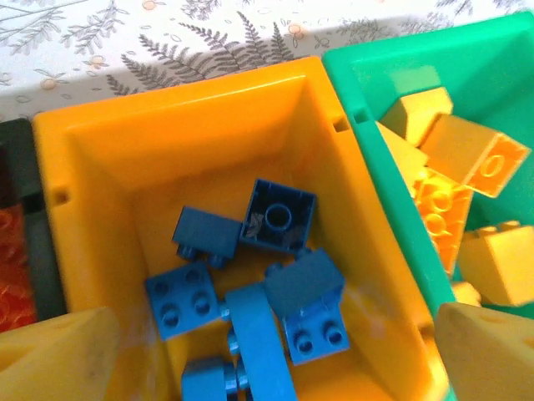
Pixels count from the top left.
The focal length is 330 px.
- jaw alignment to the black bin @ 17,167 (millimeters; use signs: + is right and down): [-94, -32]
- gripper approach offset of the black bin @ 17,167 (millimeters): 41
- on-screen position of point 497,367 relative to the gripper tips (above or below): below
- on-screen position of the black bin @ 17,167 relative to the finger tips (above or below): above
